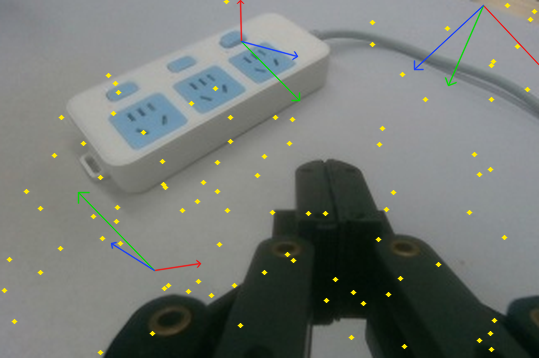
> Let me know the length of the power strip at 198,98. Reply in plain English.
The real-world length of the power strip at 198,98 comes to approximately 0.178 m.
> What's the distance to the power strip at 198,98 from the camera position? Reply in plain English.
Looking through the camera, the power strip at 198,98 is about 0.220 m away.
